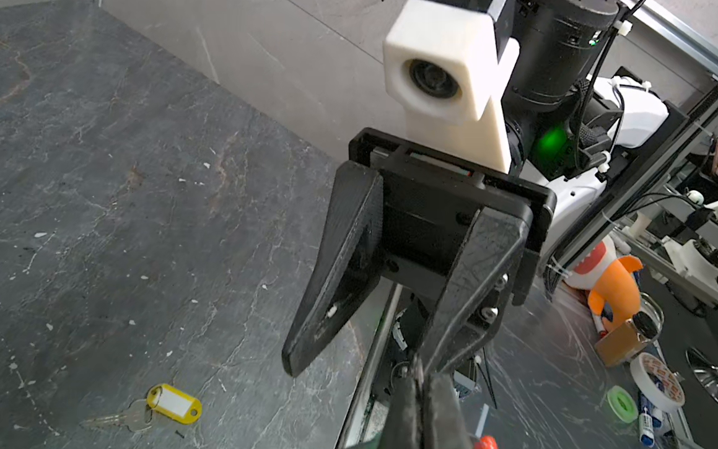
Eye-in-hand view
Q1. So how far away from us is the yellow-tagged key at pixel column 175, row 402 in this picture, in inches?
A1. About 17.2 in

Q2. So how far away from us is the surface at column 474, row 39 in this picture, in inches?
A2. About 4.8 in

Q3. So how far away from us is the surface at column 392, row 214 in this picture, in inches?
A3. About 8.1 in

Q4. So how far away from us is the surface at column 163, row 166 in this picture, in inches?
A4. About 24.1 in

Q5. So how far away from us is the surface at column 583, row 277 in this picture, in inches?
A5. About 31.4 in

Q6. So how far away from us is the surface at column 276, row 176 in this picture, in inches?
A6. About 27.2 in

